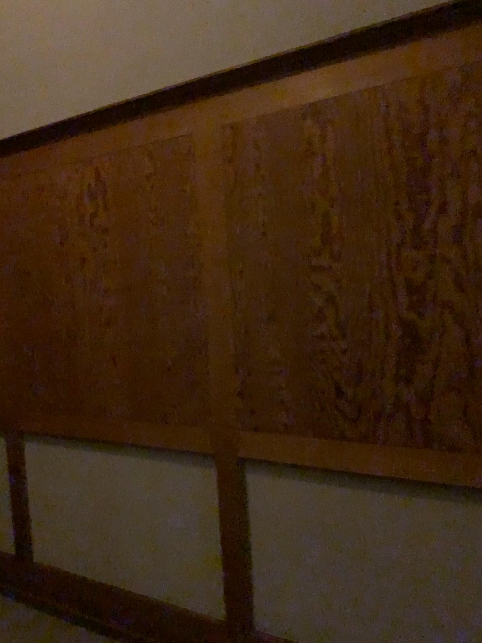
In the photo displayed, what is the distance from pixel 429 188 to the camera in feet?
5.16

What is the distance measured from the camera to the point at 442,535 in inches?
65.0

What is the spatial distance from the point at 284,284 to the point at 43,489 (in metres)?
1.67

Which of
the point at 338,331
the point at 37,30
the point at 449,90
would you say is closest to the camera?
the point at 449,90

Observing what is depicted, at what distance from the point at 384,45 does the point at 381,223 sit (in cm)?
53

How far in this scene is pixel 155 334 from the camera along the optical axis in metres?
2.16

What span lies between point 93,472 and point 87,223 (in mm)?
1116

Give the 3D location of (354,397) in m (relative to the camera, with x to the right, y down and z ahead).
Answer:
(0.37, 0.27, 1.75)

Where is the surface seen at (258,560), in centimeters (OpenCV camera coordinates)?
(7, 91, 201)

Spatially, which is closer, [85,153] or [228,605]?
[228,605]

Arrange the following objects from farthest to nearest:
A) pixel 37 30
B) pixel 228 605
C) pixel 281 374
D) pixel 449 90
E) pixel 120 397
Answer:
1. pixel 37 30
2. pixel 120 397
3. pixel 228 605
4. pixel 281 374
5. pixel 449 90

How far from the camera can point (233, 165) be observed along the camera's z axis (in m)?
1.92

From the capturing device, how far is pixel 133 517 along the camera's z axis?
2336mm

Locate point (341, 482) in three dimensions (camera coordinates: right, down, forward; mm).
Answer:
(343, 566, 1820)

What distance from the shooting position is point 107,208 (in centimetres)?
225

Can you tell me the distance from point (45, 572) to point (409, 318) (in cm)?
216

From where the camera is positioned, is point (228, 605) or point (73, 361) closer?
point (228, 605)

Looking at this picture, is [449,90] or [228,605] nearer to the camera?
[449,90]

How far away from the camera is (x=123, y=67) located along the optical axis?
2193 mm

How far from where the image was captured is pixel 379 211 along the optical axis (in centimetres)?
166

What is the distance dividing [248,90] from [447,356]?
111cm

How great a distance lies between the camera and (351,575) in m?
1.82

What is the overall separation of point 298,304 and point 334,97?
67 centimetres
